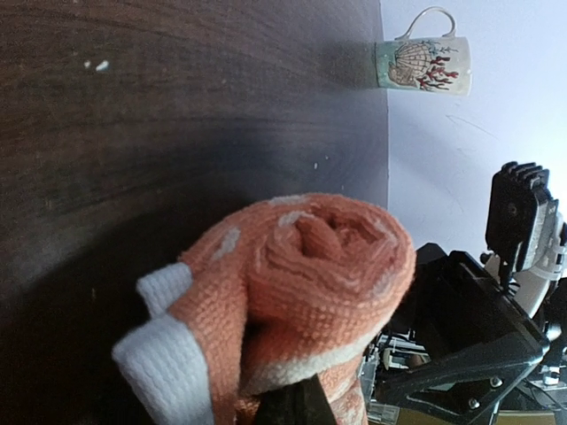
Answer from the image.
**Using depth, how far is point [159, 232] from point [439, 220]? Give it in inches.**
26.3 in

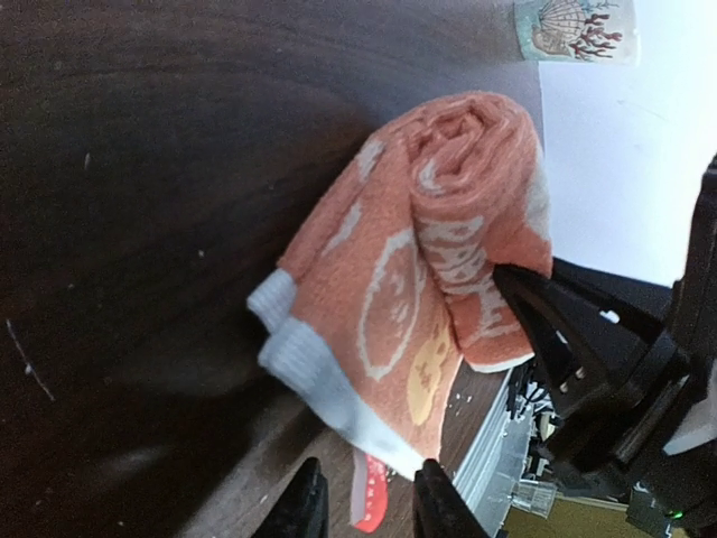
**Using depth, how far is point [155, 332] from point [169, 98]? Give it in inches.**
2.0 in

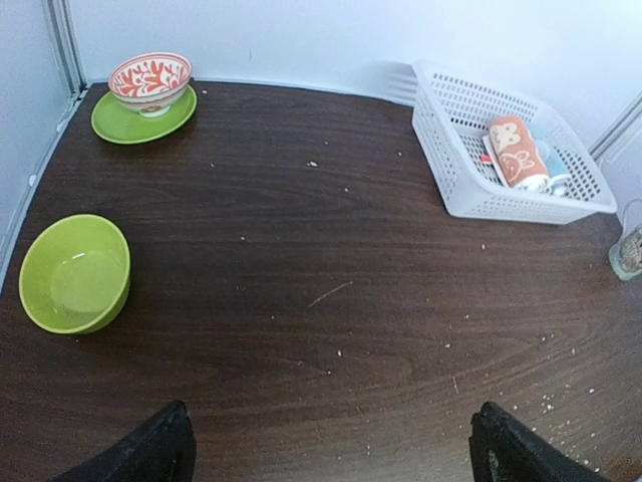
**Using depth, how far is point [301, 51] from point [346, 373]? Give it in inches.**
18.4 in

